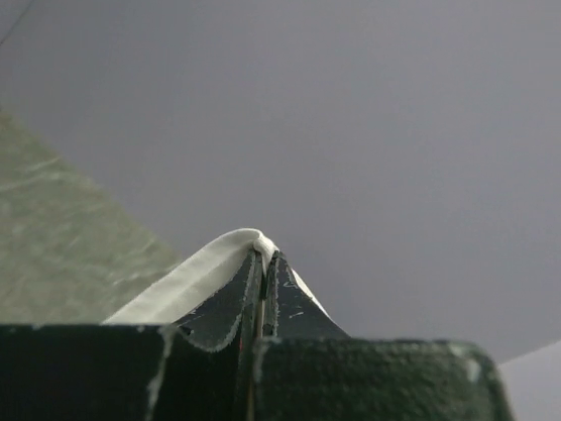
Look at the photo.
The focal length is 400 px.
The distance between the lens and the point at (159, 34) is 61 cm.
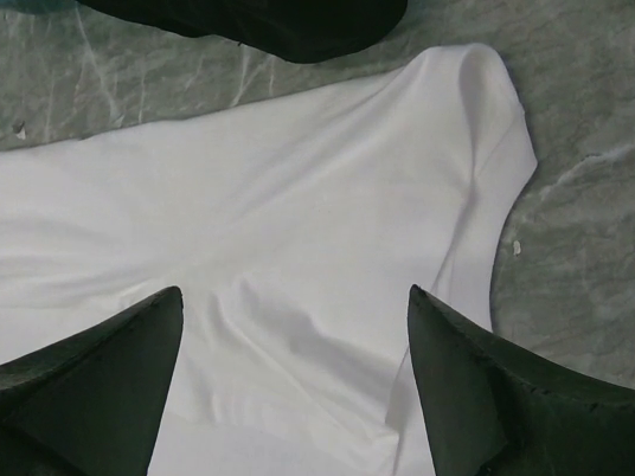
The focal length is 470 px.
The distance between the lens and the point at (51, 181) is 35 cm.
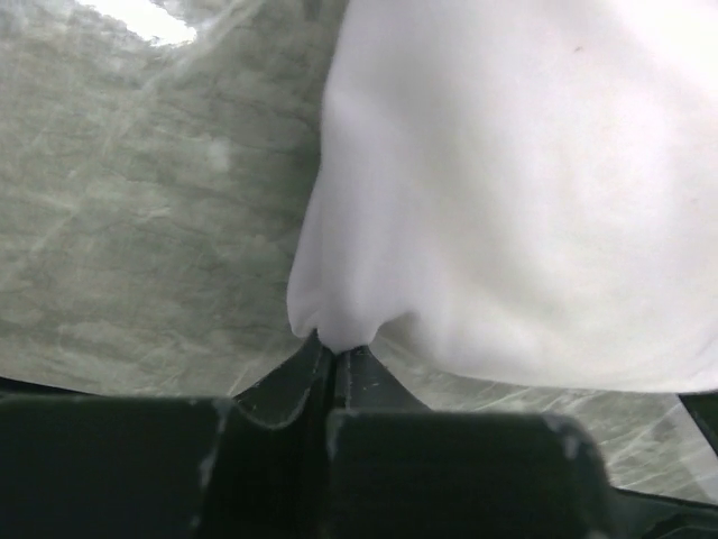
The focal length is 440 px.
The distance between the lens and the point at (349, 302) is 12 cm.
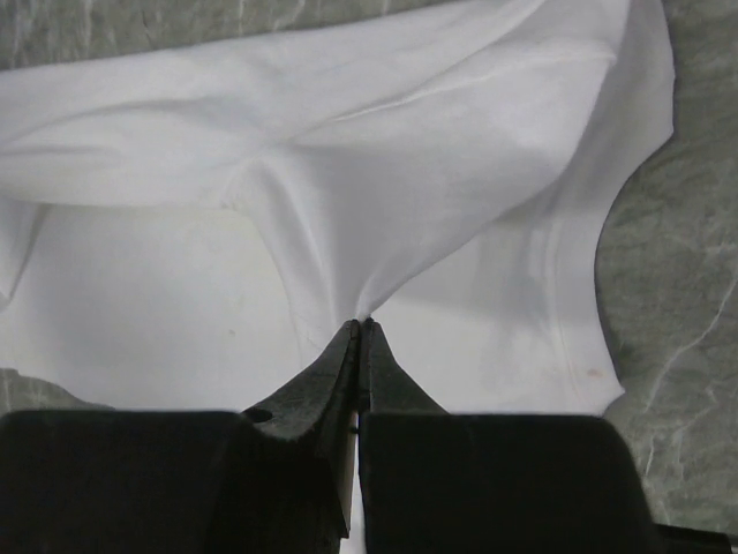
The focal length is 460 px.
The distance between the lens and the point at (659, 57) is 23 cm.
